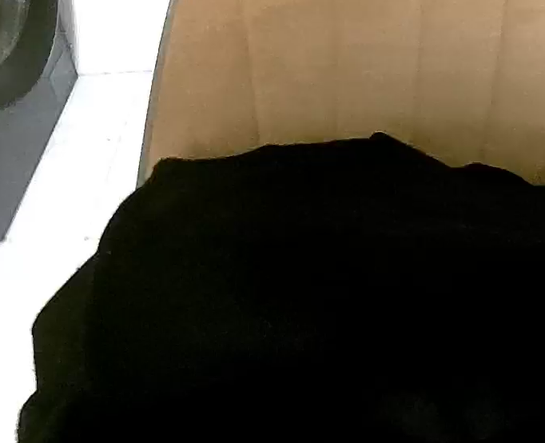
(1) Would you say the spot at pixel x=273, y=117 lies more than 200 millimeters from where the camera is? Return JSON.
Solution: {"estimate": true}
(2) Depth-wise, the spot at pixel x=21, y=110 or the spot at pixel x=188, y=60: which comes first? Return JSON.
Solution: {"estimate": "spot at pixel x=188, y=60"}
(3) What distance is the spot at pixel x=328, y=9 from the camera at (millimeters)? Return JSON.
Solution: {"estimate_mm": 309}
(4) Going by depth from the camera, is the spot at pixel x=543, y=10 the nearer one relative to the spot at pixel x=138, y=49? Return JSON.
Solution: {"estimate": true}
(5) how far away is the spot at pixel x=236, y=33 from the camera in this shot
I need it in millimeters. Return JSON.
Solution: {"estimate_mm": 316}
